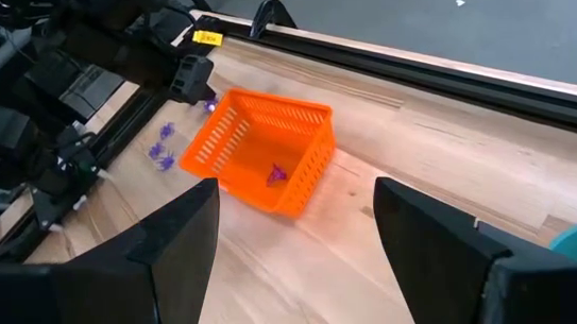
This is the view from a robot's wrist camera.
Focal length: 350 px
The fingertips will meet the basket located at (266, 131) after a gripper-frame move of 0.015 m left, 0.092 m down and 0.302 m forward.
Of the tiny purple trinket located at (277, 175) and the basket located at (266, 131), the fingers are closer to the tiny purple trinket.
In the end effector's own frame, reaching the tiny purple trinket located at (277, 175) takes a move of 0.001 m left, 0.121 m down and 0.240 m forward.
